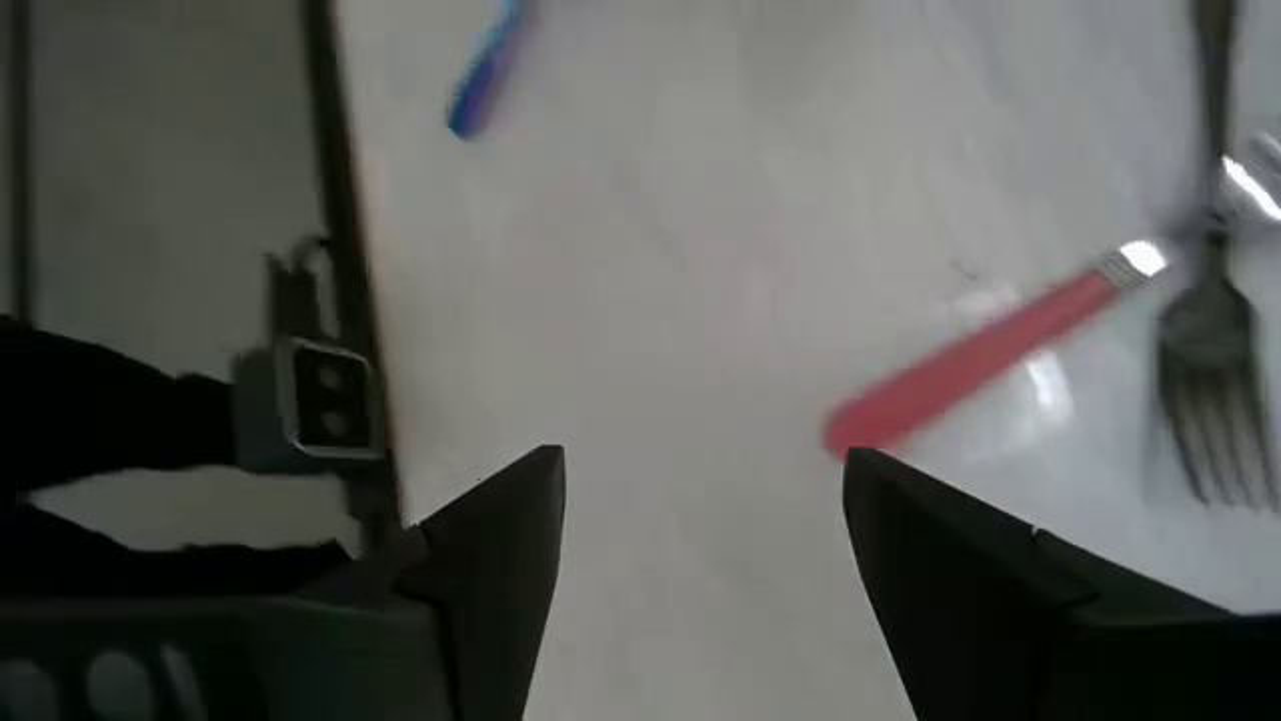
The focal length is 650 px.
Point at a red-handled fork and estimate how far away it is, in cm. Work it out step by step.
Position in the image: (983, 361)
Endpoints: (828, 449), (1158, 245)
Apparent size = √((1158 - 828)² + (449 - 245)²) = 388 px
Actual size ≈ 12.3 cm
Distance = focal length × actual size / apparent size = 650 × 12.3 / 388 = 20.6 cm
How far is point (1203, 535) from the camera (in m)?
0.191
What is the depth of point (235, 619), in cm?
3.5
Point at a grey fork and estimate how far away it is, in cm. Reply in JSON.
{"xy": [1211, 301], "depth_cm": 19.9}
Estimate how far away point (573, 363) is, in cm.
25.8
